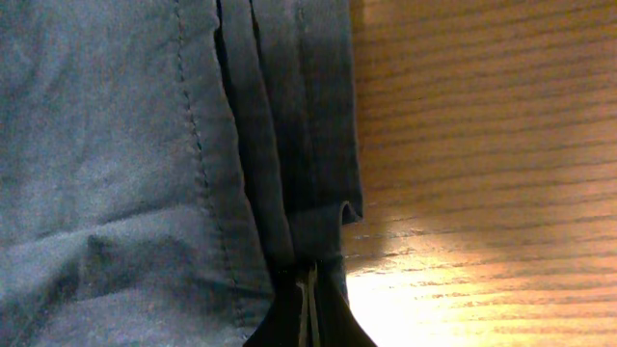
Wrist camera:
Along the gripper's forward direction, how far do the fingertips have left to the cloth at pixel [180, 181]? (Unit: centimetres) 1.0
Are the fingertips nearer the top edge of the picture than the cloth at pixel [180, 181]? no
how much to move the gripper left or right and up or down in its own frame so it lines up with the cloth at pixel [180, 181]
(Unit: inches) 1.4 left; 1.2 up
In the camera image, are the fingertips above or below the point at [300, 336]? above
